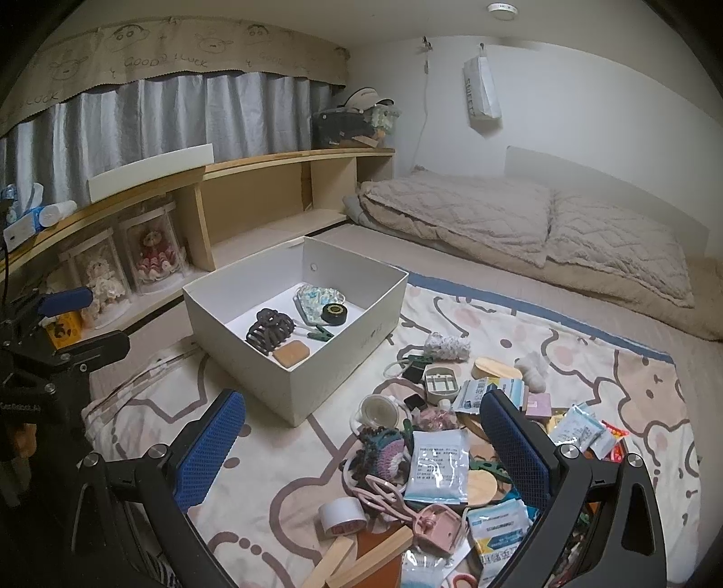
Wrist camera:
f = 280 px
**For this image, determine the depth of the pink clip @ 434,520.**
198 mm

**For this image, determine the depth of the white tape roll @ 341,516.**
203 mm

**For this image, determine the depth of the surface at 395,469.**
265 mm

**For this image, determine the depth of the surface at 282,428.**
332 mm

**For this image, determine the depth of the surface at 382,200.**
991 mm

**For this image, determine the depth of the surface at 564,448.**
61 mm

